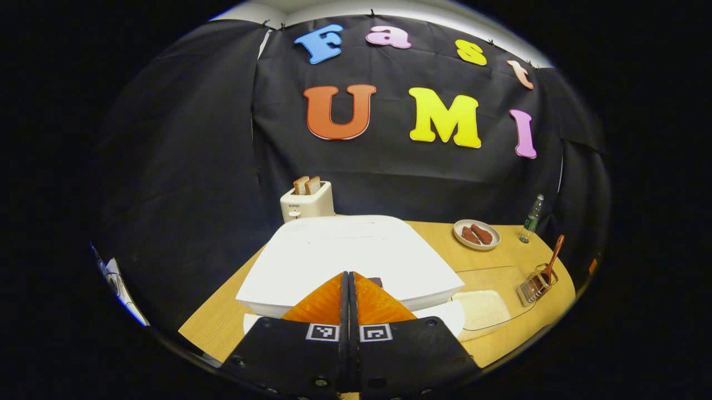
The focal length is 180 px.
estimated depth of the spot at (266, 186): 749 mm
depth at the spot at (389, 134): 638 mm
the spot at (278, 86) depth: 569 mm
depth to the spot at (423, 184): 689 mm
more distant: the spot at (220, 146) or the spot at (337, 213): The spot at (337, 213)
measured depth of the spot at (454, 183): 665 mm
